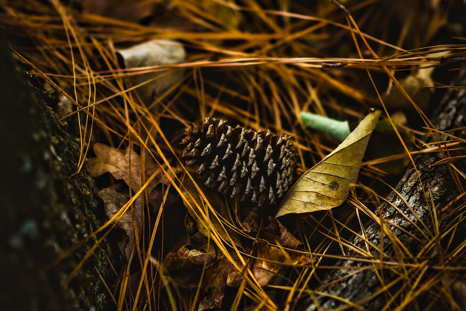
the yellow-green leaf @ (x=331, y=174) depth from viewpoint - 191 mm
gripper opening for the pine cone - 43 mm
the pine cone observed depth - 194 mm
